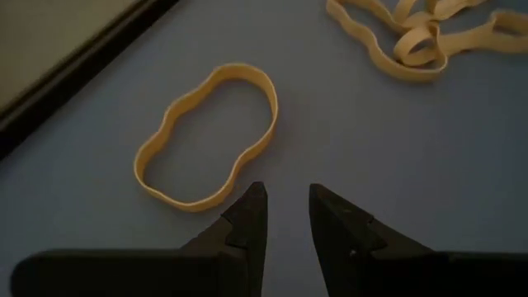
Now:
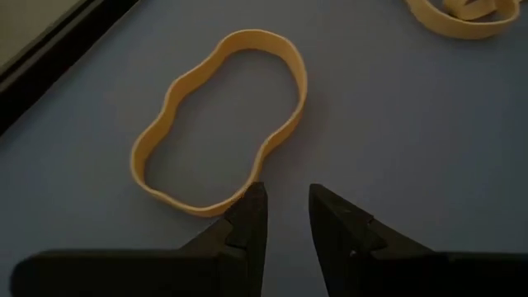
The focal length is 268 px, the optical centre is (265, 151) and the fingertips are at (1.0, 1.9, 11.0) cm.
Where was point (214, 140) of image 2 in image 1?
[202, 151]
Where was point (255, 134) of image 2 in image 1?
[235, 146]
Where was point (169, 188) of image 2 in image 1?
[164, 187]
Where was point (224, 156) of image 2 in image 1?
[209, 163]
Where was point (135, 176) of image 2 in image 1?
[138, 177]
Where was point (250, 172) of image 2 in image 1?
[229, 176]
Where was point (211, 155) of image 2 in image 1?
[199, 162]
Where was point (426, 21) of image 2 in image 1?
[379, 64]
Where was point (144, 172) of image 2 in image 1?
[144, 175]
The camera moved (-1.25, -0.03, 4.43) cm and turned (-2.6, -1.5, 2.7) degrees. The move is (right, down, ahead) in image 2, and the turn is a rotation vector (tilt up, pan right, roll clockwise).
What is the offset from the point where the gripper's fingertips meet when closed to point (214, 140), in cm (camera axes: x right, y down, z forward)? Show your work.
In image 1: (202, 151)
Lens distortion: small
Corrected for the turn = (202, 151) rotated by (2.6, 1.5, -2.7) degrees = (209, 142)
Parallax in x = 209 - 214 = -5 px, too small to triangulate
Depth by eye ≈ 17.6 cm
Right of the camera = (x - centre x) × depth / focal length = (214 - 265) × 17.6 / 268 = -3.3 cm
Down from the camera = (y - centre y) × depth / focal length = (140 - 151) × 17.6 / 268 = -0.7 cm
Offset = (right, down, depth) - fingertips = (-3.3, -0.7, 17.6) - (1.0, 1.9, 11.0) = (-4.3, -2.6, 6.6) cm
If I closed now, would that point be between the fingertips? no
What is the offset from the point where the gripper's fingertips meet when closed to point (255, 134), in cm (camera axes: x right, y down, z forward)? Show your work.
In image 1: (235, 146)
Lens distortion: small
Corrected for the turn = (235, 146) rotated by (2.6, 1.5, -2.7) degrees = (242, 135)
Parallax in x = 242 - 255 = -13 px
Pixels from centre = 242 - 265 = -23 px
Depth = (focal length × move right - pixels from centre × move ahead) / parallax = (268 × (-1.25) - (-23) × 4.43) / (-13) = (-335 - (-101.89)) / (-13) = -233.11 / (-13) = 17.9 cm
Right of the camera = (x - centre x) × depth / focal length = (255 - 265) × 17.9 / 268 = -0.7 cm
Down from the camera = (y - centre y) × depth / focal length = (134 - 151) × 17.9 / 268 = -1.1 cm
Offset = (right, down, depth) - fingertips = (-0.7, -1.1, 17.9) - (1.0, 1.9, 11.0) = (-1.7, -3.0, 6.9) cm
If I closed now, would that point be between the fingertips? no
